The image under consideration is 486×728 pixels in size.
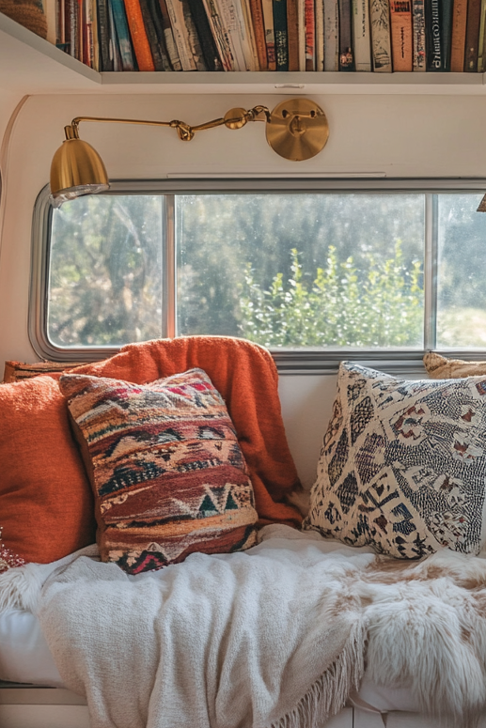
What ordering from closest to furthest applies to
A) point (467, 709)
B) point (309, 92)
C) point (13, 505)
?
point (467, 709) → point (13, 505) → point (309, 92)

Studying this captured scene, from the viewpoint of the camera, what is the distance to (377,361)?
3259mm

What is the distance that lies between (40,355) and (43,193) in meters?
0.54

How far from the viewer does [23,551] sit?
102 inches

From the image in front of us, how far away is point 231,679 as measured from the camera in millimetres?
2226

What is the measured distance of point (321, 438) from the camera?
321 centimetres

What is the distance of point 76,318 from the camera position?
3.30 metres

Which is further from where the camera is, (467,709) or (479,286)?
(479,286)

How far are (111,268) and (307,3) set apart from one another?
1059mm

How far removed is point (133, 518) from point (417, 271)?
1.31 meters

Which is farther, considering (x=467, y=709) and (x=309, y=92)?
(x=309, y=92)

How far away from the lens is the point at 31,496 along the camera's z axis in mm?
2656

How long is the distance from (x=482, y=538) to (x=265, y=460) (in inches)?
28.9

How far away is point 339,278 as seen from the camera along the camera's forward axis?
327 centimetres

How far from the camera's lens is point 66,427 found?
9.17 feet

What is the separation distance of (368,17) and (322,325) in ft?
3.24

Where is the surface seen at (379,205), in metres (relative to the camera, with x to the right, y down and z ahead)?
(0.46, -0.53, 3.25)

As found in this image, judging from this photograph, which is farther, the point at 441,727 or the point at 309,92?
the point at 309,92

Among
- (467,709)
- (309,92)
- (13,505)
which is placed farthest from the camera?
(309,92)

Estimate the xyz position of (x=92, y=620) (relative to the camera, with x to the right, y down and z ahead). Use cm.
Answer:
(-35, 60, 229)

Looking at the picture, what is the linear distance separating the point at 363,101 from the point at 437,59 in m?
0.31

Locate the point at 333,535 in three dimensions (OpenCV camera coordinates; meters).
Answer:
(0.26, 0.50, 2.83)

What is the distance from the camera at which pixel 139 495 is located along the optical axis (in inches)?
104
